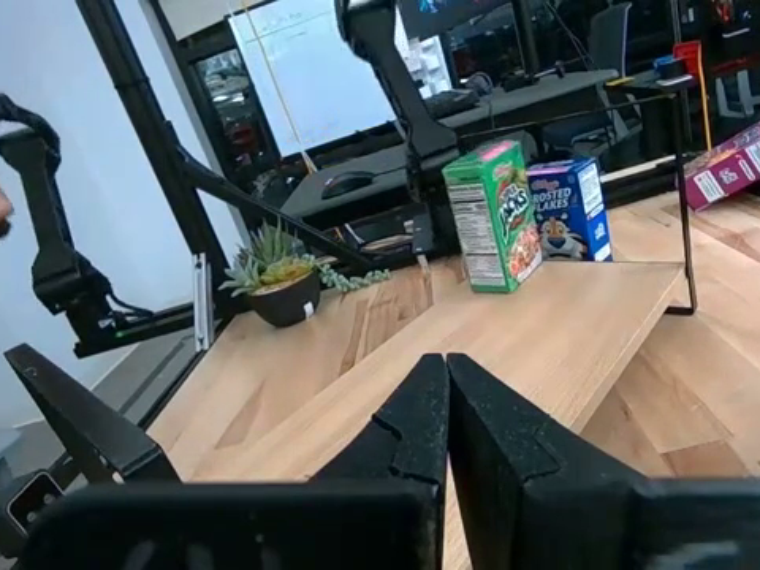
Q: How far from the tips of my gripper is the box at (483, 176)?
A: 34.5 cm
